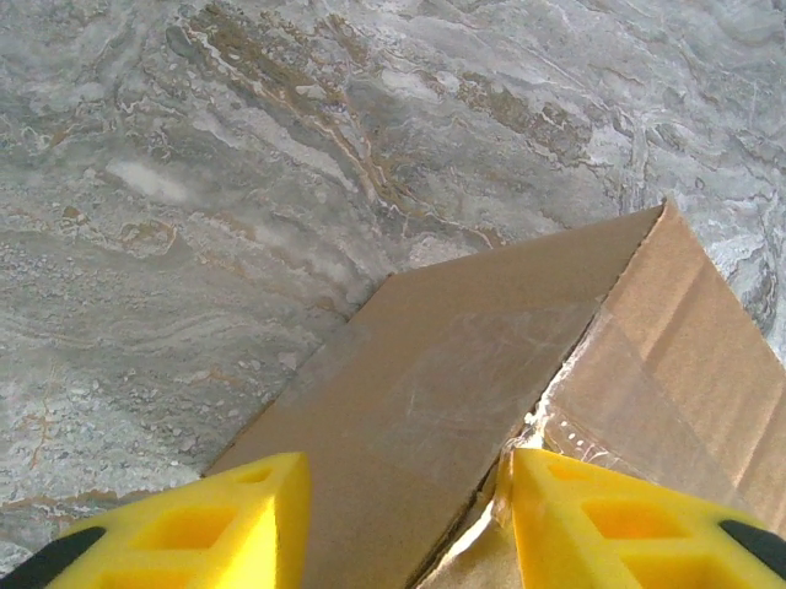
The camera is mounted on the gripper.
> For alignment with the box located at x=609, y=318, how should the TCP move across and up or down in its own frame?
It's 4.5 cm right and 2.1 cm up.
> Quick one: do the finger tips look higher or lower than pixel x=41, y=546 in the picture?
In the picture, the finger tips appear higher than pixel x=41, y=546.
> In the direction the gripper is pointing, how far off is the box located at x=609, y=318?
Around 2.6 cm forward.
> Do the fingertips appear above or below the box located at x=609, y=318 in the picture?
In the picture, the fingertips are below the box located at x=609, y=318.
